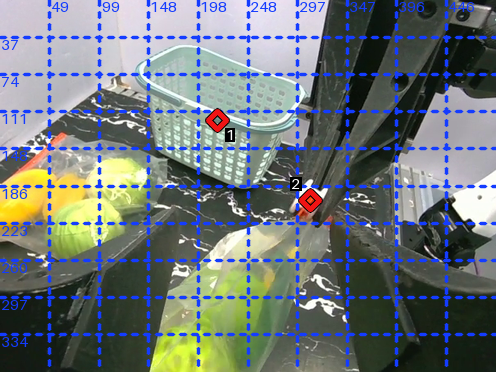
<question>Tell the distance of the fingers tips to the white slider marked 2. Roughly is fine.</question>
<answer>3 centimetres</answer>
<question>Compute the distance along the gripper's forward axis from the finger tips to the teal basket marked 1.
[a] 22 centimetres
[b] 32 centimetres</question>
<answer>[b] 32 centimetres</answer>
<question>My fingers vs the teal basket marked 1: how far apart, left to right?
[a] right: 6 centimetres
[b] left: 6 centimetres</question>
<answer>[b] left: 6 centimetres</answer>
